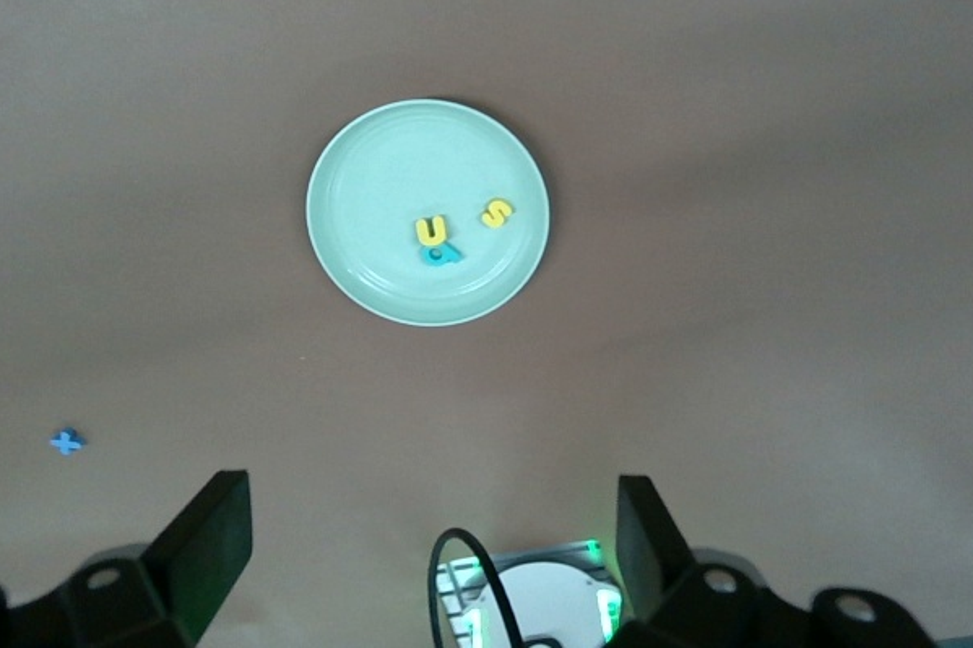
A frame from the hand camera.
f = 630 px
- the green plate at (380,194) along-axis offset from the gripper tips: 37.3 centimeters
- the green plate at (380,194) vertical misalignment, end effector frame: up by 7.3 centimeters
- the green plate at (380,194) sideways correction: left by 7.0 centimeters
